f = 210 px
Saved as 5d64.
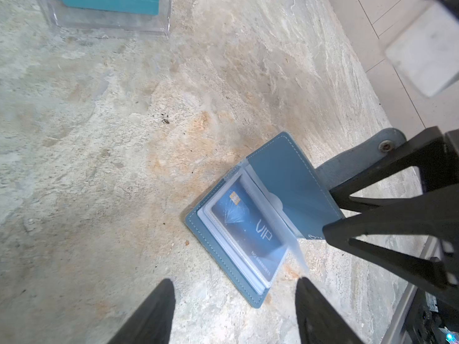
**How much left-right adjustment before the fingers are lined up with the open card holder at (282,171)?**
To line the gripper up with the open card holder at (282,171), it needs to move 1.7 in to the right.

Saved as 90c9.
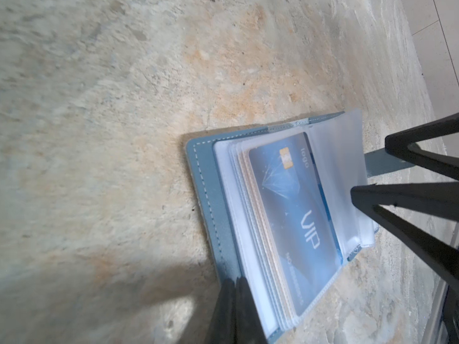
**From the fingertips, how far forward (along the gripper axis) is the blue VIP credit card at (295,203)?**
Ignoring sideways offset, the blue VIP credit card at (295,203) is ahead of the fingertips along the tool axis by 1.5 in.

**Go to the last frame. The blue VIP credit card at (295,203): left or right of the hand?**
Horizontally, the blue VIP credit card at (295,203) is offset from the gripper to the right.

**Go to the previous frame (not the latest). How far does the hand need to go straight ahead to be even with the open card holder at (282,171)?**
The approach depth from the fingertips to the open card holder at (282,171) is about 4.0 in.

